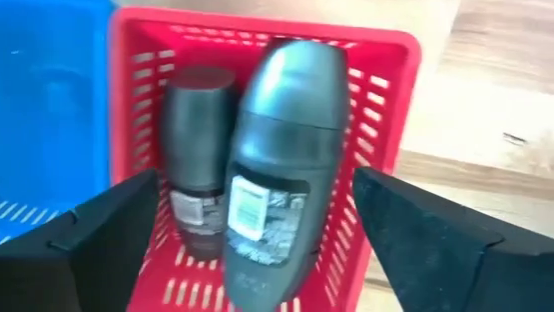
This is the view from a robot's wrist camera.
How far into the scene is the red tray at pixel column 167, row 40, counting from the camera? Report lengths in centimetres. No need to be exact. 15
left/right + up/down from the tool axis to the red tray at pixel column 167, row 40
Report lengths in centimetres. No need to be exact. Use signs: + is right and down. (-4, -4)
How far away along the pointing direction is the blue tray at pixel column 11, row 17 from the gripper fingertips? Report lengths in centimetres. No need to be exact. 9
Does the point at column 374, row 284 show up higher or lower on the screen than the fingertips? lower
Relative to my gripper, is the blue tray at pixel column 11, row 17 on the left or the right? left
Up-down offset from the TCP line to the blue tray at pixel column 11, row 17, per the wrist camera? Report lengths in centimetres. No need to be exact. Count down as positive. -5
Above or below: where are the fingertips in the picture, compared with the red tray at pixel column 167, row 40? below
